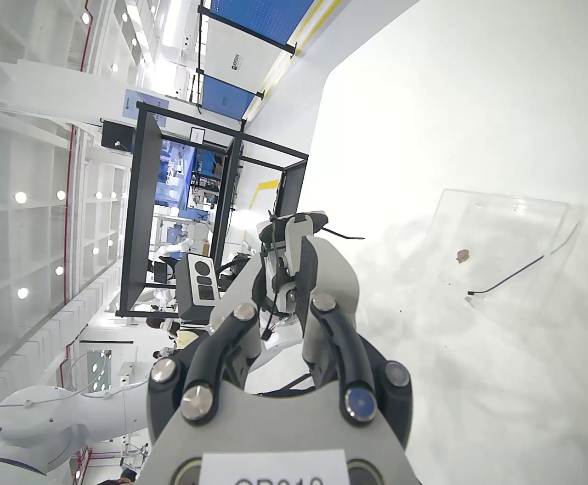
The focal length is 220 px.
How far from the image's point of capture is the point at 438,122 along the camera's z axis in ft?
0.879

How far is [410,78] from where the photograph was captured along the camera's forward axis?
0.314 metres

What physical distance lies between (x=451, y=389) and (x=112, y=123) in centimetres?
363.8

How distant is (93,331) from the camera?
12.274ft

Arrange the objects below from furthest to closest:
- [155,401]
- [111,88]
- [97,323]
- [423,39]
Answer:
[97,323] > [111,88] > [423,39] > [155,401]

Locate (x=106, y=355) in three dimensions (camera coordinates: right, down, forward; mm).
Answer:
(-3320, 2150, 3768)

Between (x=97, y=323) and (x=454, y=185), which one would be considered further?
(x=97, y=323)

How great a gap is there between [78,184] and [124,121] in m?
1.740

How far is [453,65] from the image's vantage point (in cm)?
25.6

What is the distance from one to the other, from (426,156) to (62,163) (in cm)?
498.0

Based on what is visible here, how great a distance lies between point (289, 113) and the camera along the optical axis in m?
2.227

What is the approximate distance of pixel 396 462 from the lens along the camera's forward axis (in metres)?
0.046

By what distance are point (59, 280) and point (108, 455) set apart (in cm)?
300.1

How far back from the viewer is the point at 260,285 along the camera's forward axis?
108 millimetres

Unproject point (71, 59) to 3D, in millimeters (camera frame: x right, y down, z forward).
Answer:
(-3220, -2561, 2867)

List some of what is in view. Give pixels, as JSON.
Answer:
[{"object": "spare zip tie", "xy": [526, 266]}]

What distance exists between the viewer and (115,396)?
404mm

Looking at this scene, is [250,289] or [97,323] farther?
[97,323]
